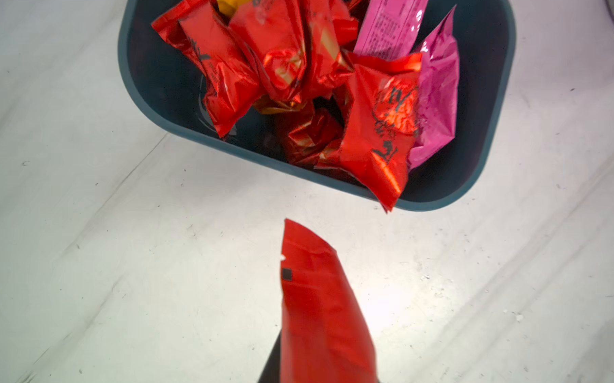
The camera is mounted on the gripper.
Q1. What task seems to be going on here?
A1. Moving small wrapped packets into or out of a container

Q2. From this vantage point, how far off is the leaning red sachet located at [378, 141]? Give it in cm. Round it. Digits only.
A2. 13

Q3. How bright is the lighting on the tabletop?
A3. The tabletop is brightly lit, with a soft glare near the middle.

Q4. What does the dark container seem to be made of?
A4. It seems to be made of smooth plastic.

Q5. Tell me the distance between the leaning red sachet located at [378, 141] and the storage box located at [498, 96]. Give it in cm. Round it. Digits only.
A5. 9

